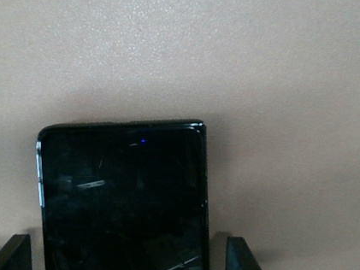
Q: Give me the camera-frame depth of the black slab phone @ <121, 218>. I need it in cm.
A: around 13.5cm
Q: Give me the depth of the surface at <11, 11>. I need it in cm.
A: around 13.2cm
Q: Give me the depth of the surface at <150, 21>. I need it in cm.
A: around 13.9cm
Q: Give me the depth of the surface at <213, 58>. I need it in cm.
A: around 14.4cm
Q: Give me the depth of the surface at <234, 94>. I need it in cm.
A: around 14.8cm
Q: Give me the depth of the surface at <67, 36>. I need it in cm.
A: around 13.6cm
